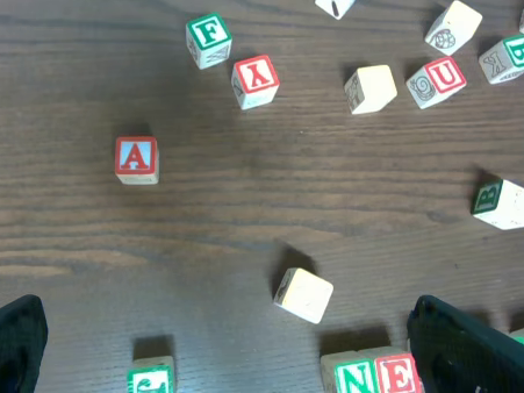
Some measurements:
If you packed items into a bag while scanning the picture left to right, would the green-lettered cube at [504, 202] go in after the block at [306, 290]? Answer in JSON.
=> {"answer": "yes"}
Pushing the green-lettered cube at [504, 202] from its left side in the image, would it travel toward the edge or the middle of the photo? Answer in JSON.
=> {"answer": "the edge"}
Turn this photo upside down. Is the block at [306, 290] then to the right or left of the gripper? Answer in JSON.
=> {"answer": "left"}
